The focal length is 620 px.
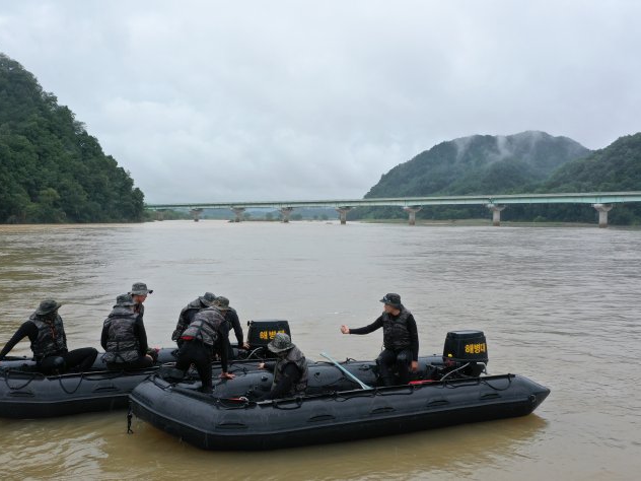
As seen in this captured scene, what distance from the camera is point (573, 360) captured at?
11.9m

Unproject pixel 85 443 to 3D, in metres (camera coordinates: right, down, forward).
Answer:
(-2.81, 2.43, 7.31)

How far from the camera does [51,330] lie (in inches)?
325

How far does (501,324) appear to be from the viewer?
15571 millimetres

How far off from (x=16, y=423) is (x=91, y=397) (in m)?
0.94

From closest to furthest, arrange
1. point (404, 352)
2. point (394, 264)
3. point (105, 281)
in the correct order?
1. point (404, 352)
2. point (105, 281)
3. point (394, 264)

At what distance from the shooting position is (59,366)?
27.2 feet

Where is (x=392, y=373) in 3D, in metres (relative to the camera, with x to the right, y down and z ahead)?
(1.01, 1.89, 8.79)

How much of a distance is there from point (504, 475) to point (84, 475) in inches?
181

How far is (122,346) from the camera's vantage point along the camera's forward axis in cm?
831

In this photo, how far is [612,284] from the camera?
24.4 metres

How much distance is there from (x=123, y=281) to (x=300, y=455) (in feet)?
57.3

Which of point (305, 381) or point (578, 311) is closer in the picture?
point (305, 381)

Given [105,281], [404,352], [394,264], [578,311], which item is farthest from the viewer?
[394,264]

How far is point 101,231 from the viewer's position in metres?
72.9

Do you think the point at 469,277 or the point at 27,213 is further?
the point at 27,213

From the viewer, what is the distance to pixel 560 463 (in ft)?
23.9

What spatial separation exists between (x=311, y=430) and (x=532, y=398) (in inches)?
130

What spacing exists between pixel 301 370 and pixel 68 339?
280 inches

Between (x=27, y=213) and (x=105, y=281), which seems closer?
(x=105, y=281)

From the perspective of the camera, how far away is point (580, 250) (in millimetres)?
45203

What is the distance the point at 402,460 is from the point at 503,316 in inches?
406

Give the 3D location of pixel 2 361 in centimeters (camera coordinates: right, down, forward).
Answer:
(-452, 172, 865)
